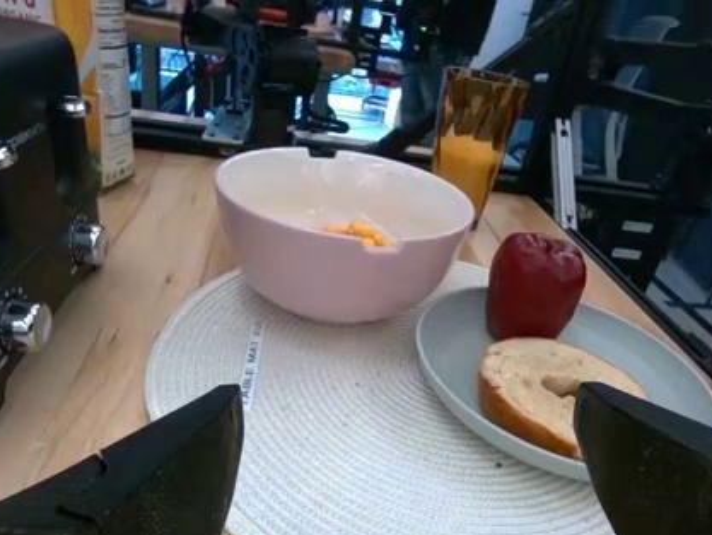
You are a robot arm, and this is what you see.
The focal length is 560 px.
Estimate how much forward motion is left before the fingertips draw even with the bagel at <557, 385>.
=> ~22 cm
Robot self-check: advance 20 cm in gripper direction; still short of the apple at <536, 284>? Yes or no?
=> Yes
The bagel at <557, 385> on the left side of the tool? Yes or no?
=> No
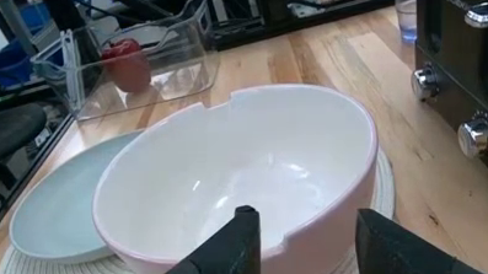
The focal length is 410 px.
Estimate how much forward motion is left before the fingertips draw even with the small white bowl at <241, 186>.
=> ~22 cm
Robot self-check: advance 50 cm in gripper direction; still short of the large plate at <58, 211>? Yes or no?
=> No
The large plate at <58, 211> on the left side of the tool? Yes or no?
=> Yes
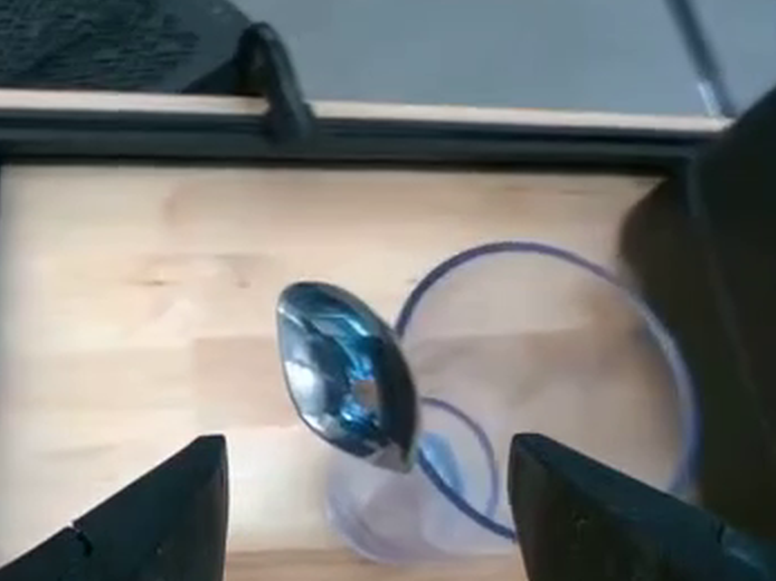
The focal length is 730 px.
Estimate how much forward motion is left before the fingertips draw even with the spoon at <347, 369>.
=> ~6 cm
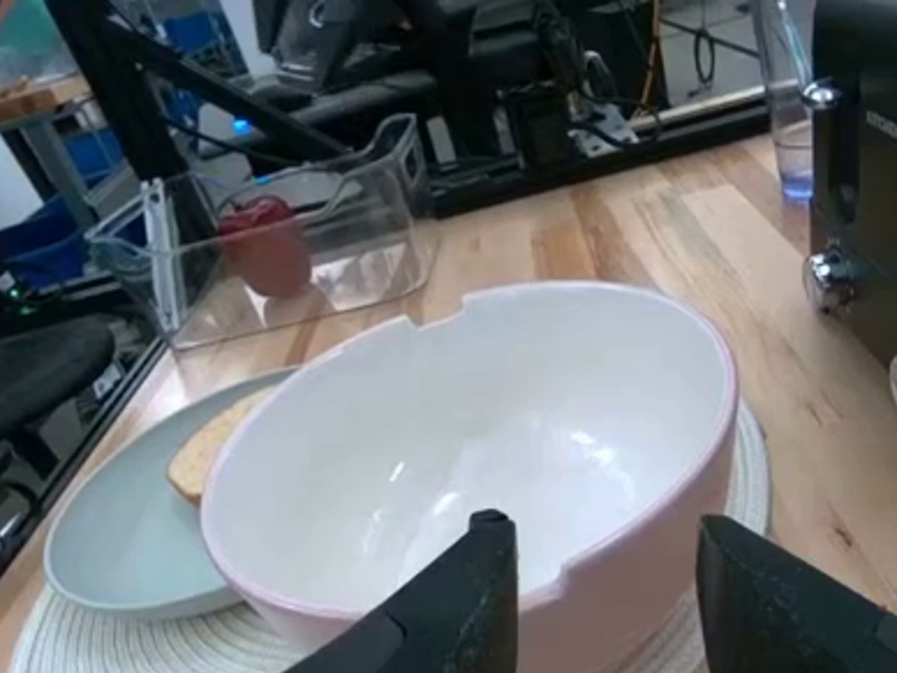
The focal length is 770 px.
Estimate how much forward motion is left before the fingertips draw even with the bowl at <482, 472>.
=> ~22 cm
